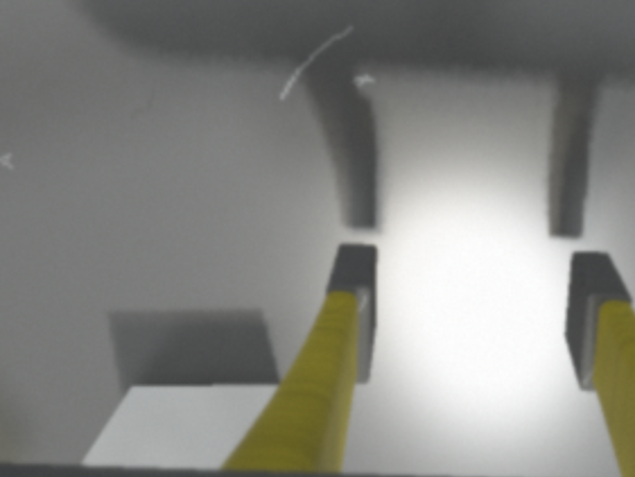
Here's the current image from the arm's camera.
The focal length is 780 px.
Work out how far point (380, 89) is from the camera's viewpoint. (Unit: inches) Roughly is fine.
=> 6
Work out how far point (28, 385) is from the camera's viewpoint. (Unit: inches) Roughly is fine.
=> 8
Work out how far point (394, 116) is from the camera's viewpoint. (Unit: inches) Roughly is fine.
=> 7
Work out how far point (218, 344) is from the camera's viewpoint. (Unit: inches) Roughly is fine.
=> 8
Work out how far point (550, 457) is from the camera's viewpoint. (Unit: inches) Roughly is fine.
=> 8
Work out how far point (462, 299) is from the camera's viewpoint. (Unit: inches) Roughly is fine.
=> 7
